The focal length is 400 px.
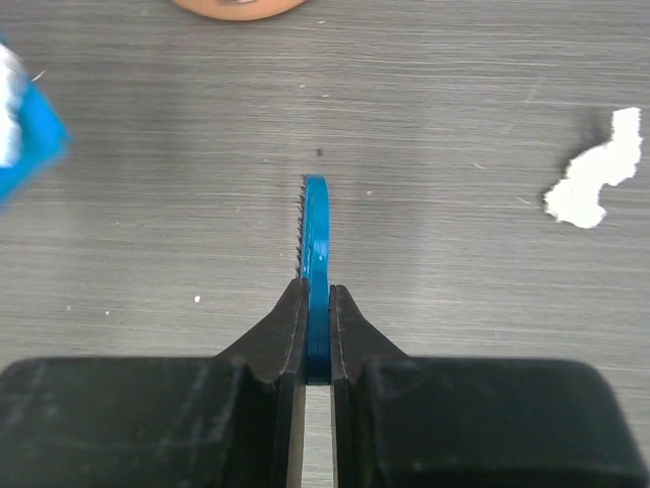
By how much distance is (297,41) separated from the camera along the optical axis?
338mm

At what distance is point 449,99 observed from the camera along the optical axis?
1.098 ft

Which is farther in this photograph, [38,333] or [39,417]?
[38,333]

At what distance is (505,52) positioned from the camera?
1.094 ft

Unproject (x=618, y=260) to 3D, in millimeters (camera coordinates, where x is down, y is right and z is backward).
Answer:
(14, 245, -331)

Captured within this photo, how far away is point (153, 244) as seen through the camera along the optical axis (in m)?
0.34

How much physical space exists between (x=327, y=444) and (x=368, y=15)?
1.204ft

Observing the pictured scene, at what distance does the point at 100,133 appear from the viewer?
0.34 meters

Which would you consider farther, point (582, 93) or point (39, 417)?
point (582, 93)

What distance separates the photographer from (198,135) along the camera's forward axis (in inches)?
13.38

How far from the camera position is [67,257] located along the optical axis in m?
0.34

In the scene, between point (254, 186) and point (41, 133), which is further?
point (254, 186)

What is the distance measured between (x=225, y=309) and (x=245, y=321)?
0.77 inches

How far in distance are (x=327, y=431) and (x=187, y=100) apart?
12.12 inches

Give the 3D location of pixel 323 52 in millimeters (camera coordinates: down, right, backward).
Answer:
(-163, -3, -337)

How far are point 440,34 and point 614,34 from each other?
14.6 centimetres

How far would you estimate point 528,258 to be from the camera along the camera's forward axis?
333mm

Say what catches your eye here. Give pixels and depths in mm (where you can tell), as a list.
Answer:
- blue brush (317,234)
- matte grey wood-grain worktop (152,122): 341 mm
